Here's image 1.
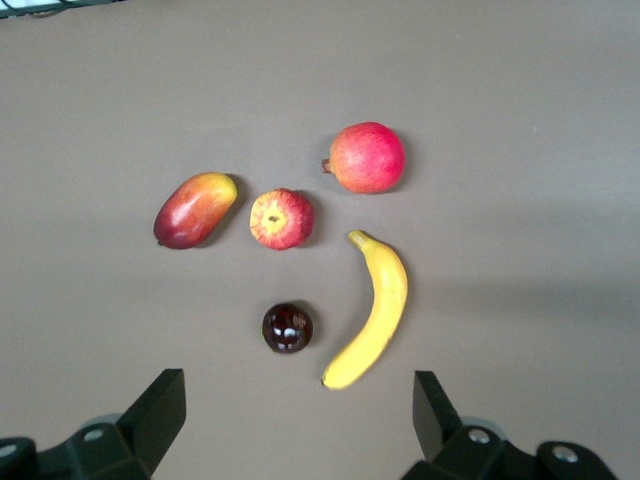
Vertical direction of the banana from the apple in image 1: down
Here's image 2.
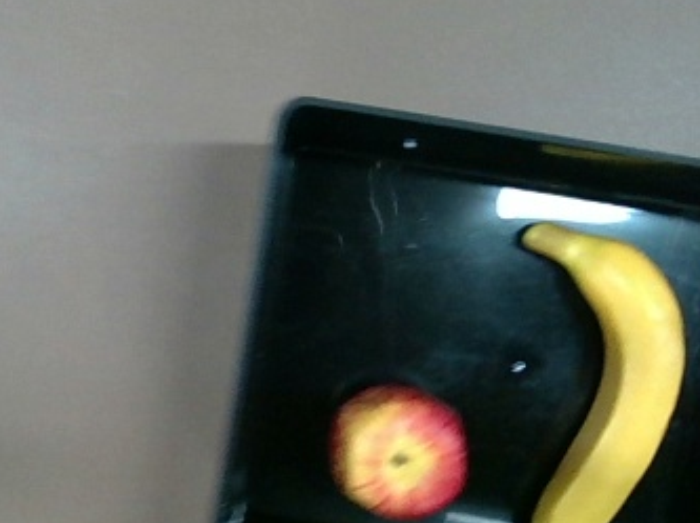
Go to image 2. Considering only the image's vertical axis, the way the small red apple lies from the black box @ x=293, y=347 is down.
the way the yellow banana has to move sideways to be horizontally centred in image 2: left.
